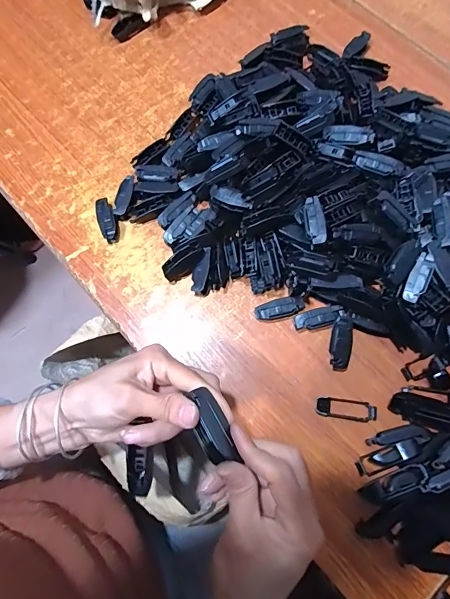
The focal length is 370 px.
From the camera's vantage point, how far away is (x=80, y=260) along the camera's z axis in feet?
1.327

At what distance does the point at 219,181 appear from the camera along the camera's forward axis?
38.8 cm

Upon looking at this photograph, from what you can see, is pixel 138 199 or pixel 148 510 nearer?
pixel 148 510

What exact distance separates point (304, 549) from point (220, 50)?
1.736 feet

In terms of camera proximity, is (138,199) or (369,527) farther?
(138,199)

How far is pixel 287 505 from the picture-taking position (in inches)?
9.25

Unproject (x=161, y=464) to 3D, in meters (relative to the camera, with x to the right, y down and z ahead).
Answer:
(-0.073, 0.188, 0.433)

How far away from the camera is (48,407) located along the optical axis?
27.7 cm

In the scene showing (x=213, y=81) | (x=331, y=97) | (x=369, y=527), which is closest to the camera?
(x=369, y=527)

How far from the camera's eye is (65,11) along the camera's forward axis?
0.490 m

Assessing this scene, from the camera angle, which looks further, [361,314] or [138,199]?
[138,199]

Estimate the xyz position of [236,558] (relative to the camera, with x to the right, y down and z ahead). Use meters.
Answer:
(0.007, 0.153, 0.227)

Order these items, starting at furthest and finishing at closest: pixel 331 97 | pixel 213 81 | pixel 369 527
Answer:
pixel 213 81 > pixel 331 97 > pixel 369 527

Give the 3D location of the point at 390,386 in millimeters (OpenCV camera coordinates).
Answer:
(158, 83, 363)

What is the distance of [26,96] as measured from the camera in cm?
45.7

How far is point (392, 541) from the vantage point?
1.075 ft

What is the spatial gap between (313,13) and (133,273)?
1.361 ft

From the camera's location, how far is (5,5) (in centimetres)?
49.3

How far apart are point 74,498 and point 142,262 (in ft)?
0.775

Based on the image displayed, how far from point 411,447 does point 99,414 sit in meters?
0.265

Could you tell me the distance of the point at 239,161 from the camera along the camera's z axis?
37.6 cm

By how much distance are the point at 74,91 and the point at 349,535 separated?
0.564 m

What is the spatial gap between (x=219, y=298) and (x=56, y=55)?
39.1cm
